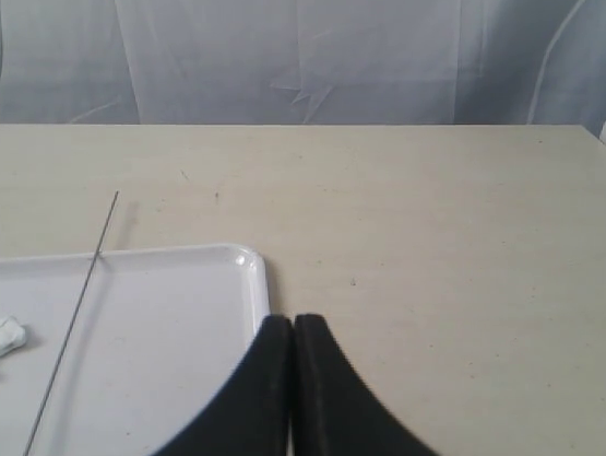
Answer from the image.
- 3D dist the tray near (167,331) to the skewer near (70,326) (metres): 0.068
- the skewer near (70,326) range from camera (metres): 0.374
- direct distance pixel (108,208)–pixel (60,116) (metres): 0.368
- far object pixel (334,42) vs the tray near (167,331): pixel (334,42)
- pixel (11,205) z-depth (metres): 0.509
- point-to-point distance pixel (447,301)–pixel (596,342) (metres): 0.098
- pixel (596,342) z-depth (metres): 0.366
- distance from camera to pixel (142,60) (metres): 0.734
